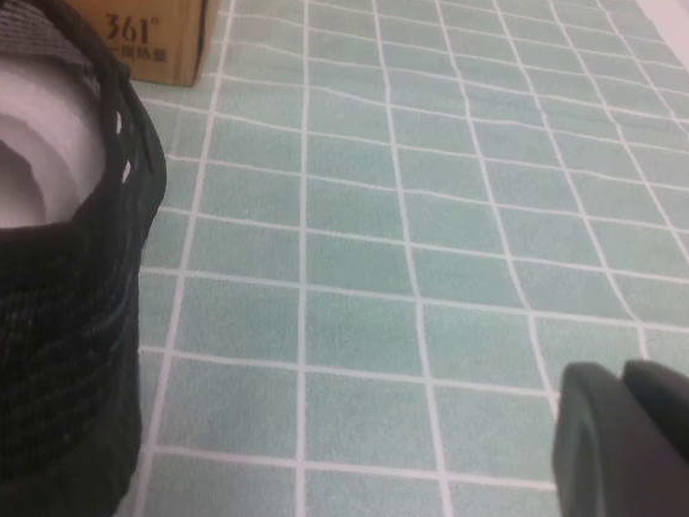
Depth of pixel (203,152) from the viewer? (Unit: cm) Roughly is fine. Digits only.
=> 35
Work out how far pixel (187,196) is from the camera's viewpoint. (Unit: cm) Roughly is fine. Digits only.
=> 33
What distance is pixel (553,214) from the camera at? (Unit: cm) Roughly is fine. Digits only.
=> 37
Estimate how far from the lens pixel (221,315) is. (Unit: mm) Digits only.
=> 282
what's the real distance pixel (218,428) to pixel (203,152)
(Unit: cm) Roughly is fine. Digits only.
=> 16
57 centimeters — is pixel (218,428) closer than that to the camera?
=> yes
